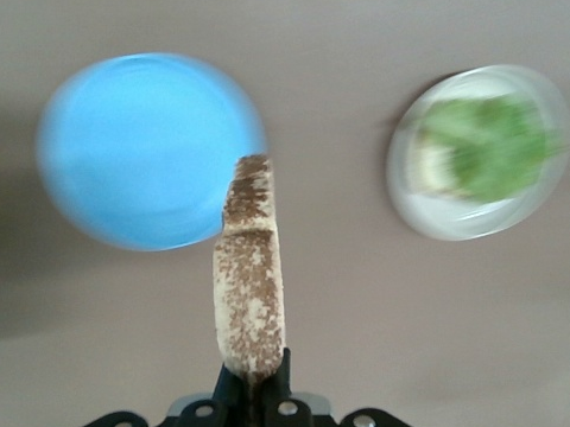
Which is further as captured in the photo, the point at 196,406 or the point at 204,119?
the point at 204,119

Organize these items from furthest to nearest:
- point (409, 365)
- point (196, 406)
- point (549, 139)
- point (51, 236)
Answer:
point (409, 365)
point (549, 139)
point (51, 236)
point (196, 406)

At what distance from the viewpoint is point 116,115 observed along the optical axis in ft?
1.47

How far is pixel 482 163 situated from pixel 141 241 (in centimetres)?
39.0

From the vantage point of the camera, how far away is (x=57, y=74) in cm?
43.5

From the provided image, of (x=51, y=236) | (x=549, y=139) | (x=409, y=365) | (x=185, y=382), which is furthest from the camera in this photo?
(x=409, y=365)

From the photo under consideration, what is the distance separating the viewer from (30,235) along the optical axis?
486 mm

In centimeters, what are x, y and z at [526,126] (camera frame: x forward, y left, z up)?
(52.1, -27.7, 10.0)

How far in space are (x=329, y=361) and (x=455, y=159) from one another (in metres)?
0.30

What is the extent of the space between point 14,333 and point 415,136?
0.50 meters

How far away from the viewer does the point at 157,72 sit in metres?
0.44

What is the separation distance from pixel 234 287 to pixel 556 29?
0.54 meters

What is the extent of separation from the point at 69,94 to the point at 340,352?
443mm

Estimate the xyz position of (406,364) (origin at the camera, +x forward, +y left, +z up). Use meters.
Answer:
(0.636, -0.167, -0.208)

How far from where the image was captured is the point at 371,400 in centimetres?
64.8

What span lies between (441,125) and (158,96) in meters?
0.30

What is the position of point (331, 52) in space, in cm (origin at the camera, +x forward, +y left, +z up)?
(47.1, -4.9, 16.7)

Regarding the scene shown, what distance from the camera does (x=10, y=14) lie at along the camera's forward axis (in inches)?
16.18

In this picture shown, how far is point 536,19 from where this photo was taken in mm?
493

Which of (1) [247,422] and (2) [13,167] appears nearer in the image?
(1) [247,422]

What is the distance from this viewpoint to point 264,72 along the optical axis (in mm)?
467

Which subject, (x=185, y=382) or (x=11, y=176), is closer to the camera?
(x=11, y=176)

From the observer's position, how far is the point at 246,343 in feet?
0.42
